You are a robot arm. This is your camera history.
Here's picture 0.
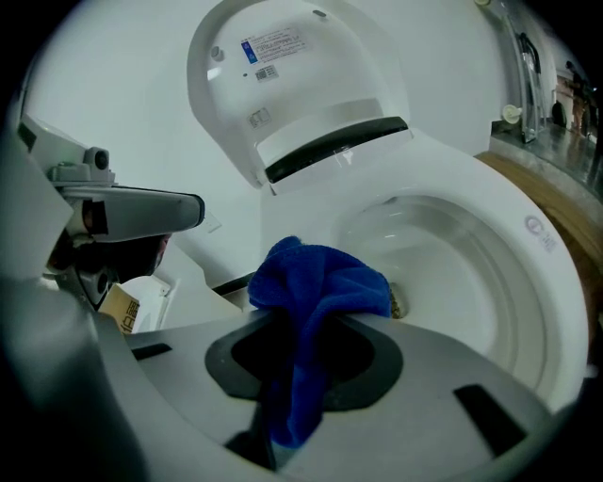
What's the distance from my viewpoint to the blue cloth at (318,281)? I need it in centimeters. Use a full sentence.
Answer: Judging by eye, the blue cloth at (318,281) is 9.9 centimetres from the camera.
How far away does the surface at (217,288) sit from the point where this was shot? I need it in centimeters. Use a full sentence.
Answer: The depth at the surface at (217,288) is 79.3 centimetres.
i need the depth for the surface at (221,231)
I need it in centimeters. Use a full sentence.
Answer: Seen from the camera, the surface at (221,231) lies at a depth of 56.8 centimetres.
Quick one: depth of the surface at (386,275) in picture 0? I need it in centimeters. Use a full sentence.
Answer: Judging by eye, the surface at (386,275) in picture 0 is 34.4 centimetres from the camera.
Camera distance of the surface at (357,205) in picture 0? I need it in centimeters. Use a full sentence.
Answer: Measured from the camera, the surface at (357,205) in picture 0 is 21.3 centimetres away.
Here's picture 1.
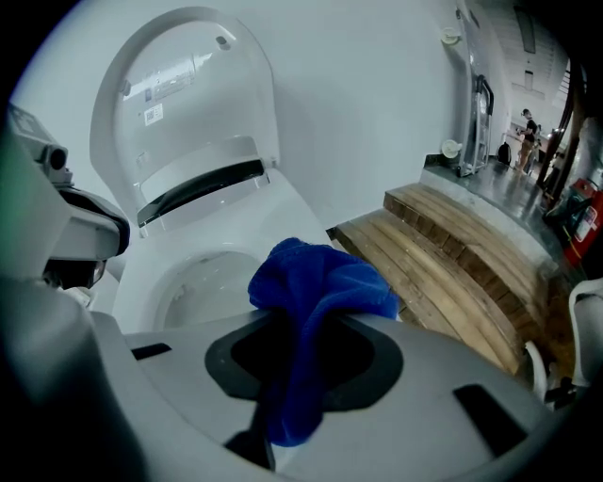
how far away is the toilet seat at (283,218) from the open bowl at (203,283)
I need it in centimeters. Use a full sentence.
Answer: The open bowl at (203,283) and the toilet seat at (283,218) sit about 28.9 centimetres from each other.
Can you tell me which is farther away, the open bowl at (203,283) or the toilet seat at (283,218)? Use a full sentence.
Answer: In terms of distance to the camera, between the open bowl at (203,283) and the toilet seat at (283,218) the larger belongs to the open bowl.
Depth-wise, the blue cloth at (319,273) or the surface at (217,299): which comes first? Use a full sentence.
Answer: In the depth comparison of the blue cloth at (319,273) and the surface at (217,299), the closer one is the blue cloth at (319,273).
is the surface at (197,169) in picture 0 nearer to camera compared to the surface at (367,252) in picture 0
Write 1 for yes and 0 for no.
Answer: 0
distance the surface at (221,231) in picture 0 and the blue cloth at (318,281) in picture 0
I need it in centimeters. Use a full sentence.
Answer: The surface at (221,231) in picture 0 and the blue cloth at (318,281) in picture 0 are 60.2 centimetres apart.
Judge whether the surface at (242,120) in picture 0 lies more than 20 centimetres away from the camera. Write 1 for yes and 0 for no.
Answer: 1
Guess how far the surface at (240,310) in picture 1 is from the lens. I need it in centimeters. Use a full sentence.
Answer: The z-distance from the camera to the surface at (240,310) in picture 1 is 31.6 centimetres.
